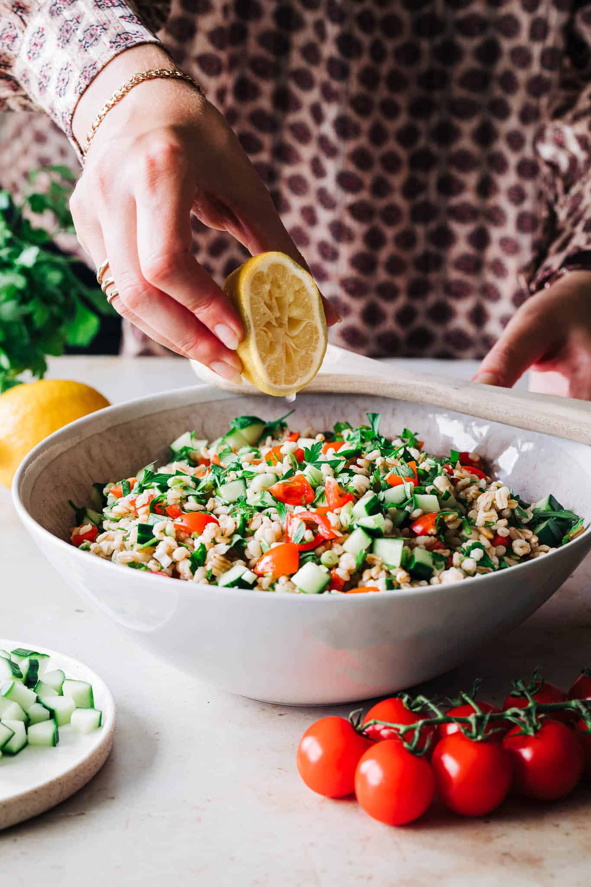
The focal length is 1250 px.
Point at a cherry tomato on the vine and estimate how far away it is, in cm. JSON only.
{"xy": [393, 783], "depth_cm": 46.2}
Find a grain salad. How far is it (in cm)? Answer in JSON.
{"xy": [315, 512], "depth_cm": 54.6}
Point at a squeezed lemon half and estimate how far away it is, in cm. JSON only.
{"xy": [278, 322], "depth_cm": 59.5}
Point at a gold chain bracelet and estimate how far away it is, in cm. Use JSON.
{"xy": [128, 89], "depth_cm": 58.3}
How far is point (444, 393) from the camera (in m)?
0.657
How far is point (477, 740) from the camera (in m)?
0.469
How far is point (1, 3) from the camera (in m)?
0.682
